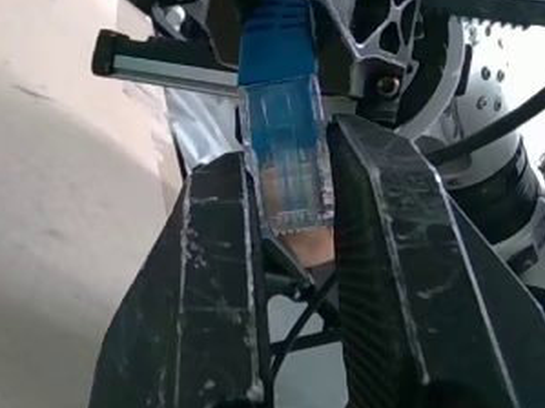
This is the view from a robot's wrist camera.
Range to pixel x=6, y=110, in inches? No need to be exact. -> That's 12 inches.
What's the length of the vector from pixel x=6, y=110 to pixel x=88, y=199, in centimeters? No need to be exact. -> It comes to 5 centimeters.
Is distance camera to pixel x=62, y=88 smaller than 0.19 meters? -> no
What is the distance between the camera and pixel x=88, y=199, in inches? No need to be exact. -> About 12 inches.
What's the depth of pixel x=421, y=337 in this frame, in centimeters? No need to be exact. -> It's 6 centimeters away.
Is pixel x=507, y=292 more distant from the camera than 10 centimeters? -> no
